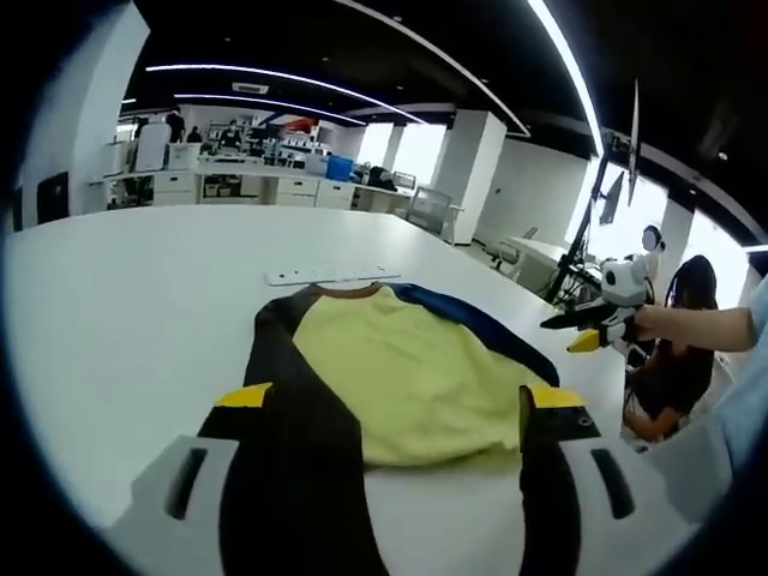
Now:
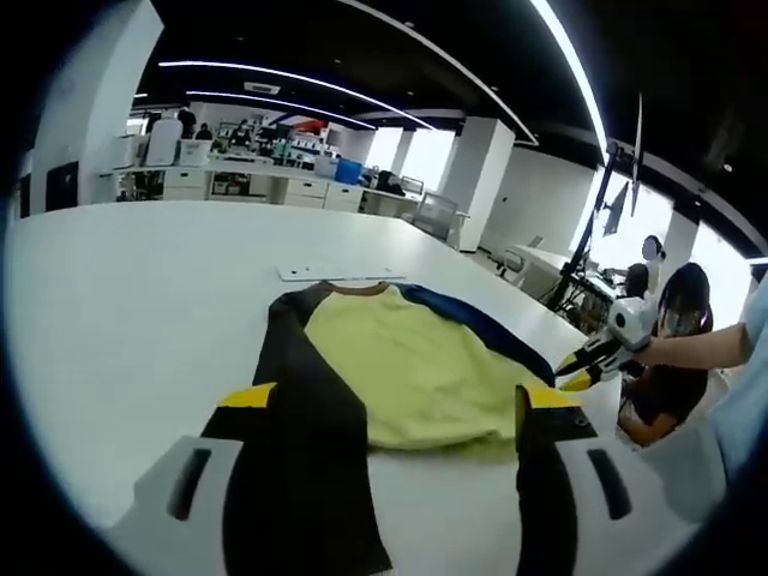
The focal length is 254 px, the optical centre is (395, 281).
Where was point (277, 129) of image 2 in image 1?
[267, 128]
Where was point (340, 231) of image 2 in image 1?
[331, 229]
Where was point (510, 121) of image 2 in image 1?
[501, 113]
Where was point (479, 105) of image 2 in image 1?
[469, 97]
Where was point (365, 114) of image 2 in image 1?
[355, 111]
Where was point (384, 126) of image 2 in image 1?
[374, 122]
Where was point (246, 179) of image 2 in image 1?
[237, 180]
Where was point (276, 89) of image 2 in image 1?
[265, 89]
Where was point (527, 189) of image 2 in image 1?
[520, 180]
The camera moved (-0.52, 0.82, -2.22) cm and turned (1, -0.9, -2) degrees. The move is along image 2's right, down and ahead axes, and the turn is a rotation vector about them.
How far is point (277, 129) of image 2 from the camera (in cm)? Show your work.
In image 1: (267, 128)
Lens distortion: too large to triangulate
Depth ≈ 475.7 cm
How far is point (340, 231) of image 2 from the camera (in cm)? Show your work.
In image 1: (331, 229)
Lens distortion: small
Corrected for the turn = (331, 229) rotated by (-1, 0.9, 2) degrees = (337, 232)
Shift in x = 337 − 340 = -3 px, too small to triangulate
Depth ≈ 77.8 cm
